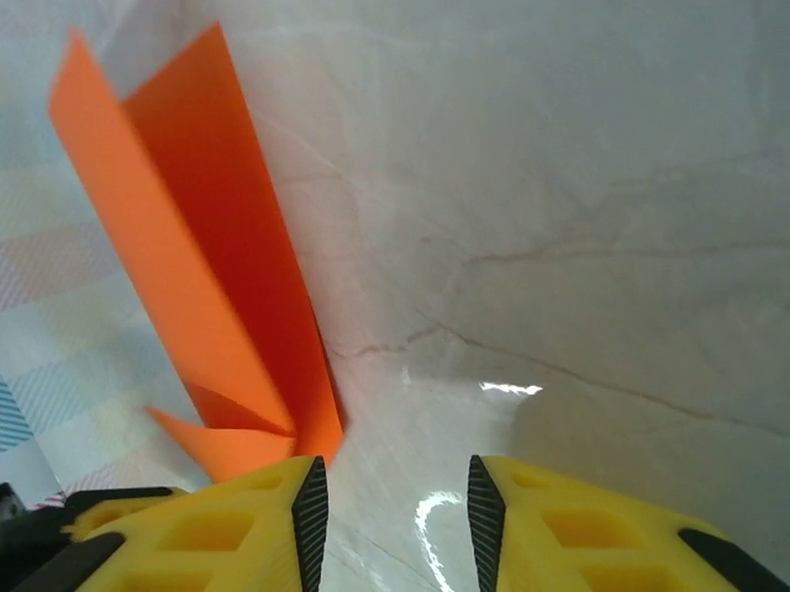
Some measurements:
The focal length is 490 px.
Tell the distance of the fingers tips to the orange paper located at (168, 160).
Approx. 4.1 in.
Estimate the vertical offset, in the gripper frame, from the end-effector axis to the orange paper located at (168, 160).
1.9 in up.
